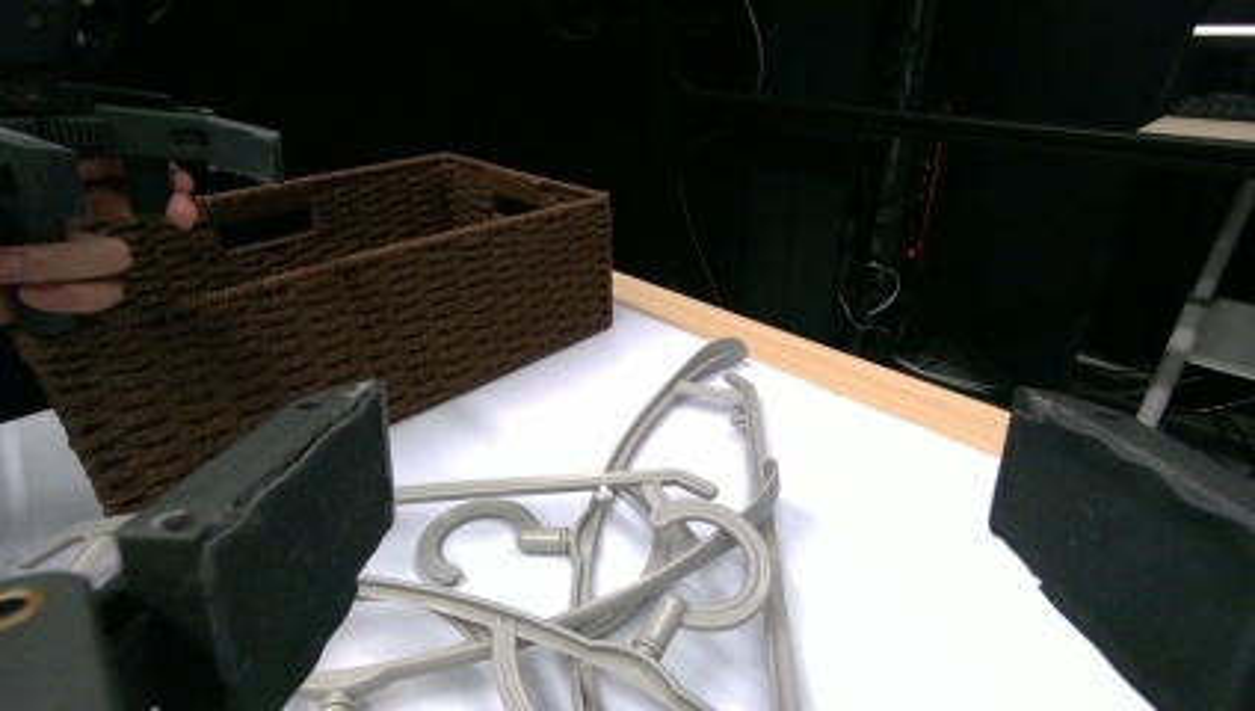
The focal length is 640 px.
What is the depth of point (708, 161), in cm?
152.5
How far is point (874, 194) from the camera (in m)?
1.621
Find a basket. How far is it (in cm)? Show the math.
Pixel: (383, 297)
Opposite edges: (44, 390), (609, 202)
Size in pixels = √((609 − 44)² + (390 − 202)²) = 595 px
Real size ≈ 36.4 cm
Distance from the camera = focal length × real size / size in pixels = 640 × 36.4 / 595 = 39.2 cm
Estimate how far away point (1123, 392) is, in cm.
149.9
